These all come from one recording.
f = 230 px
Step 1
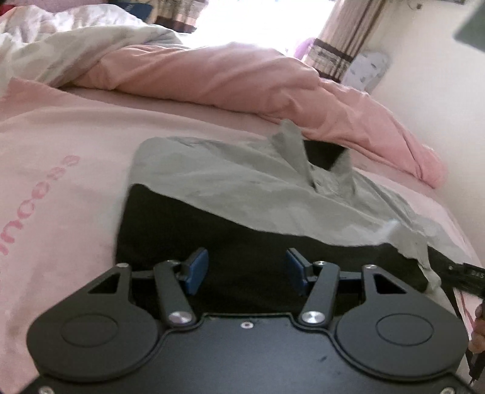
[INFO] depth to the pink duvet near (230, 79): 45 cm
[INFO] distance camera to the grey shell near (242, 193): 25 cm
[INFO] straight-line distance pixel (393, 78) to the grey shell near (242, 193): 230 cm
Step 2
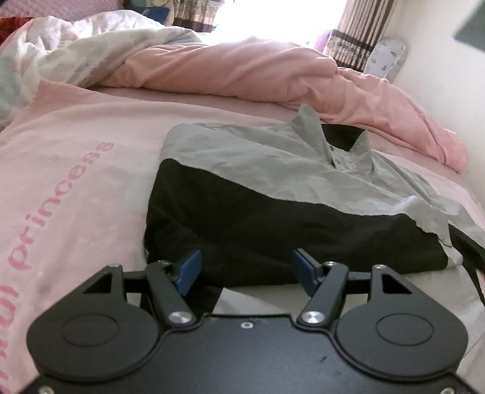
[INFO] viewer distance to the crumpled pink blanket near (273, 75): 49 cm
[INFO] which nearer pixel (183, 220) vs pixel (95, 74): pixel (183, 220)
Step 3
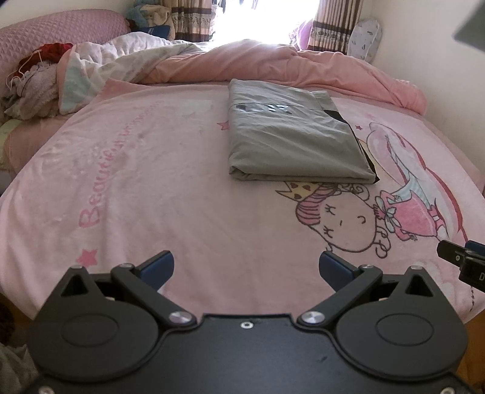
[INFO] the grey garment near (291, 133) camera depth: 37 cm
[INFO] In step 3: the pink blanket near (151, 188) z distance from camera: 32 cm
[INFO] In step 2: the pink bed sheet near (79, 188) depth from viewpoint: 21 cm
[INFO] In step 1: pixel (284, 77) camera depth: 50 cm
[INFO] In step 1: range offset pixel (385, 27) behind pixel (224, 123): 115 cm
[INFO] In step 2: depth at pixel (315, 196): 26 cm
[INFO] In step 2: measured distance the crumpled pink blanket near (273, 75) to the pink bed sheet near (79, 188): 48 cm
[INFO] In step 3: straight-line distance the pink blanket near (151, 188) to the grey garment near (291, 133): 25 cm
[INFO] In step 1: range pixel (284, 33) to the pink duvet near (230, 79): 258 cm
